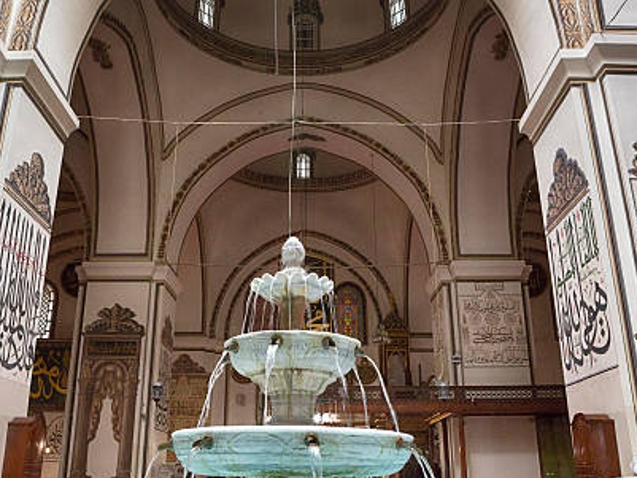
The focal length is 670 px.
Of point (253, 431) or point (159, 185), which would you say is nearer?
point (253, 431)

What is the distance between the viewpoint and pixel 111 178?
1078 cm

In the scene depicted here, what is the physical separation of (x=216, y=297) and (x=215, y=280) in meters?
0.44

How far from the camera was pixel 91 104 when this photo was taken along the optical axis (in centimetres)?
1040

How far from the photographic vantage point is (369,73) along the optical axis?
39.6 ft

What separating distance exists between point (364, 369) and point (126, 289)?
24.6 feet

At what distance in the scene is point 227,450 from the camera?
269 cm

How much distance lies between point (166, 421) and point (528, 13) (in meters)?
8.40

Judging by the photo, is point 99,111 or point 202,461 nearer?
point 202,461

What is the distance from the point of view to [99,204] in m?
10.7

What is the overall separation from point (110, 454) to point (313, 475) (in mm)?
8061

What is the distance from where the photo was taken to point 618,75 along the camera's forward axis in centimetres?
597

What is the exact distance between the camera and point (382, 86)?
12.0 m

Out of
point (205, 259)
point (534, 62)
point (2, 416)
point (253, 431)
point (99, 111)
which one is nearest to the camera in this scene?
point (253, 431)

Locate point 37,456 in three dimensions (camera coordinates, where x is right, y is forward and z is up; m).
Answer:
(-2.57, 5.99, -1.99)

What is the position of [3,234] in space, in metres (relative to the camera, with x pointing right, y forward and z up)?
(-2.74, 5.70, 0.04)

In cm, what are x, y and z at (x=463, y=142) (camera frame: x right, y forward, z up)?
(237, 1104, 160)

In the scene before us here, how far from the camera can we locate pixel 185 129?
11.3m

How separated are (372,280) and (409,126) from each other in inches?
250

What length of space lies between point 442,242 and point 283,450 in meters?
8.68

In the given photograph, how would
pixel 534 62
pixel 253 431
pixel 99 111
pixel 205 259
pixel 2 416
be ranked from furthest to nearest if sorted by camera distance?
1. pixel 205 259
2. pixel 99 111
3. pixel 534 62
4. pixel 2 416
5. pixel 253 431

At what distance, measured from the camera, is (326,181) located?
656 inches

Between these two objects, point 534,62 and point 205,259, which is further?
point 205,259
